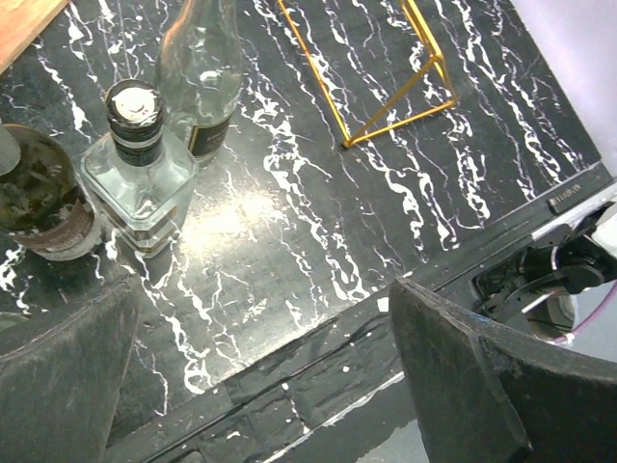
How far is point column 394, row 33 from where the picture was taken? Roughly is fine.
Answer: 0.64 m
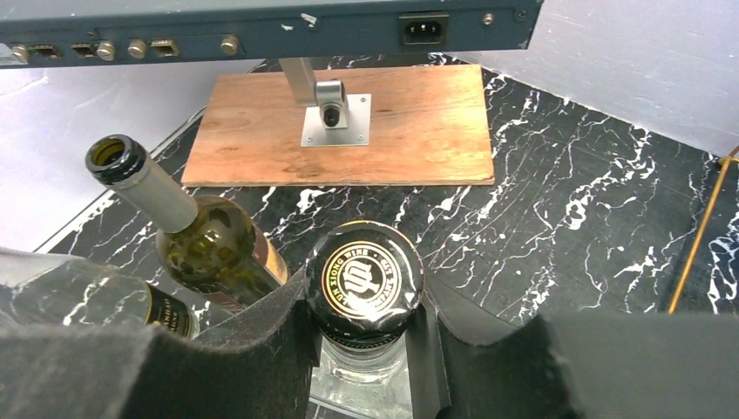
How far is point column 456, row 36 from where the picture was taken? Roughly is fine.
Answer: 0.24 m
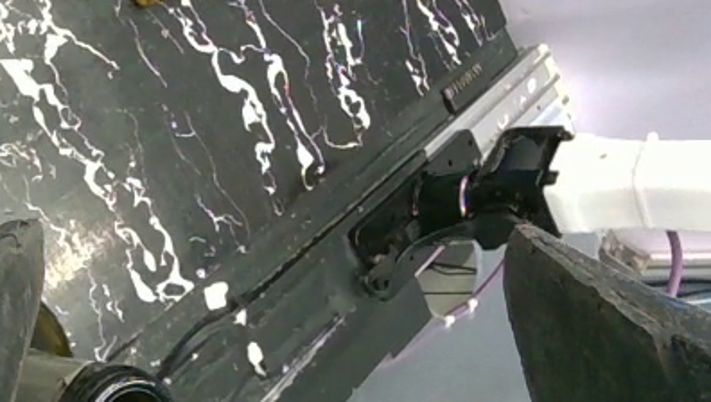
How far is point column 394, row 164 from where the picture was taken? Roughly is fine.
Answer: 0.70 m
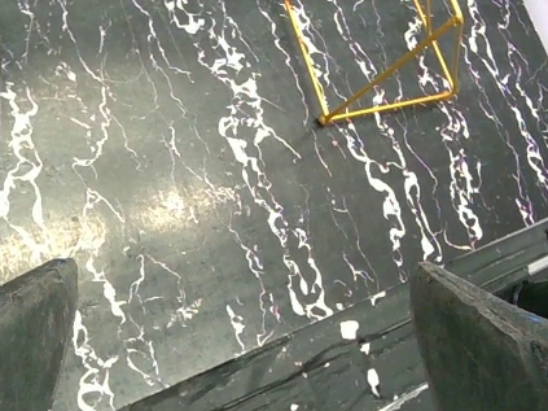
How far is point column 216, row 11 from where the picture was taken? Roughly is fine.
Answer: 0.58 m
